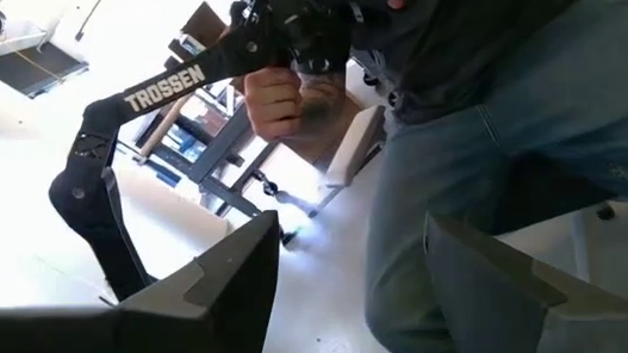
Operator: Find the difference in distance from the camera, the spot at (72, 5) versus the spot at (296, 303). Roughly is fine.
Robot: 1.5 metres.
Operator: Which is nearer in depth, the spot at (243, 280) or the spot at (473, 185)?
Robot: The spot at (243, 280).
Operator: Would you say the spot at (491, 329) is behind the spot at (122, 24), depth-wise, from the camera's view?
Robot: No.
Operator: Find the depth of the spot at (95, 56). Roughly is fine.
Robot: 4.0 metres.
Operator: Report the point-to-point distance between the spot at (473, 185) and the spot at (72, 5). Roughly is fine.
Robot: 4.6 metres.
